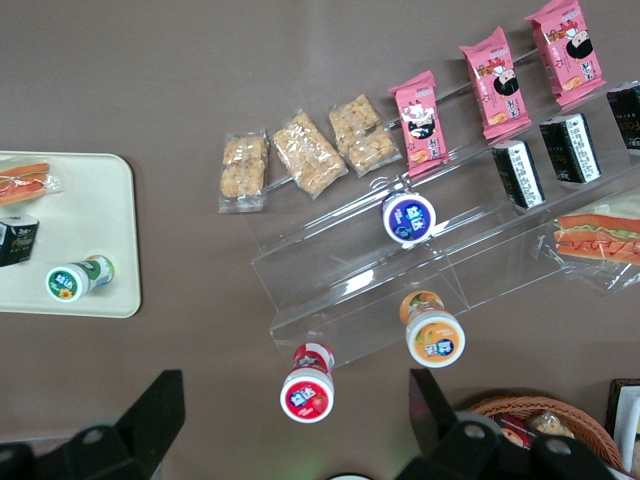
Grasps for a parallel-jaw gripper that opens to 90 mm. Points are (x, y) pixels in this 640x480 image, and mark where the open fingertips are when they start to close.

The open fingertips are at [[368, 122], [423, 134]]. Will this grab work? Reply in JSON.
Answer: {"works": false, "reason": "finger_hits_object"}

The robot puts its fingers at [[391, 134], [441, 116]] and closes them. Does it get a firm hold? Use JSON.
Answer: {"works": true}

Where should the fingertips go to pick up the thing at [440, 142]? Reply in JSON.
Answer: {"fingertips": [[393, 138], [442, 124]]}

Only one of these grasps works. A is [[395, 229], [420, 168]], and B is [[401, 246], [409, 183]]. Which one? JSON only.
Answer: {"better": "B", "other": "finger_hits_object"}

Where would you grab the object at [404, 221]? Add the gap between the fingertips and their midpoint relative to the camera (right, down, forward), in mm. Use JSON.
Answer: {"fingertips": [[382, 239], [428, 190]], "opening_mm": 75, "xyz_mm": [92, -29, 440]}

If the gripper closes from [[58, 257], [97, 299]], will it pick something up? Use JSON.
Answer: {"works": true}

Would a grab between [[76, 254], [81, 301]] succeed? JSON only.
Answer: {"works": true}

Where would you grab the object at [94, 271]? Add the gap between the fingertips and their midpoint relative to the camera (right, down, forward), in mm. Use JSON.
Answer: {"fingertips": [[66, 256], [89, 300]], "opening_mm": 73, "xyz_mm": [-366, 57, 568]}

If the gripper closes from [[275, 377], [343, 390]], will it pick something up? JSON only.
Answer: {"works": true}

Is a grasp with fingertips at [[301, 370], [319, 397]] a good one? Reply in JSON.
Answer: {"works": false, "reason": "too_narrow"}

